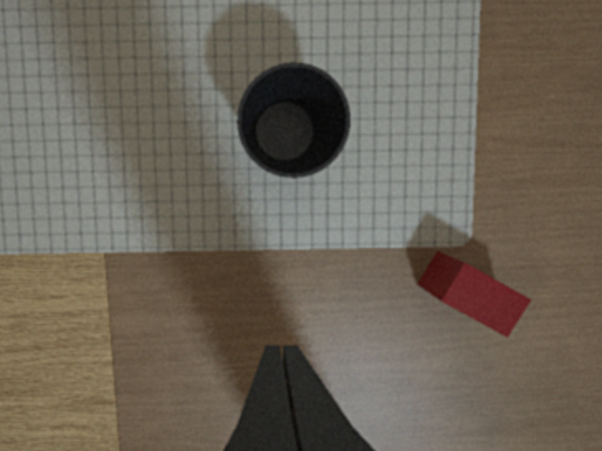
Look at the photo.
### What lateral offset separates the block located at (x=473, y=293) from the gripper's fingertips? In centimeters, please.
Measured sideways from the fingers, the position of the block located at (x=473, y=293) is 17.1 centimeters right.

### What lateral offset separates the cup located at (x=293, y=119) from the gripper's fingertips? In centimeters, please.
Measured sideways from the fingers, the position of the cup located at (x=293, y=119) is 2.6 centimeters right.

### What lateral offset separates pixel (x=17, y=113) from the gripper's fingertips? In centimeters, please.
Measured sideways from the fingers, the position of pixel (x=17, y=113) is 22.4 centimeters left.

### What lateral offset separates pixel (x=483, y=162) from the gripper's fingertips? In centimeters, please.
Measured sideways from the fingers, the position of pixel (x=483, y=162) is 20.1 centimeters right.

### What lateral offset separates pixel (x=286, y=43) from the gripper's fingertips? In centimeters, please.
Measured sideways from the fingers, the position of pixel (x=286, y=43) is 2.0 centimeters right.

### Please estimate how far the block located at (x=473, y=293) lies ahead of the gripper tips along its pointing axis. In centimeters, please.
Measured along the approach axis, the fingertips are short of the block located at (x=473, y=293) by 22.8 centimeters.

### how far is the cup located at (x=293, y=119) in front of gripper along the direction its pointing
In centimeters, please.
Along the tool axis, the cup located at (x=293, y=119) sits beyond the tool tip by 28.5 centimeters.

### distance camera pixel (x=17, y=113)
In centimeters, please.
From the viewpoint of this photo, pixel (x=17, y=113) is 43.3 centimeters away.

